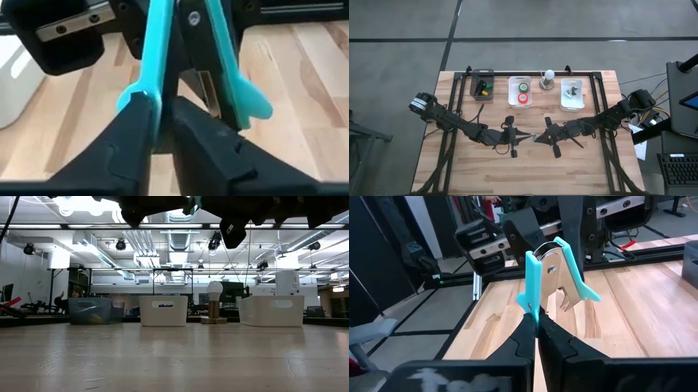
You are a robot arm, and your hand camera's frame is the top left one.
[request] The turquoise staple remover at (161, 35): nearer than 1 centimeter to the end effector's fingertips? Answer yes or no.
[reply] no
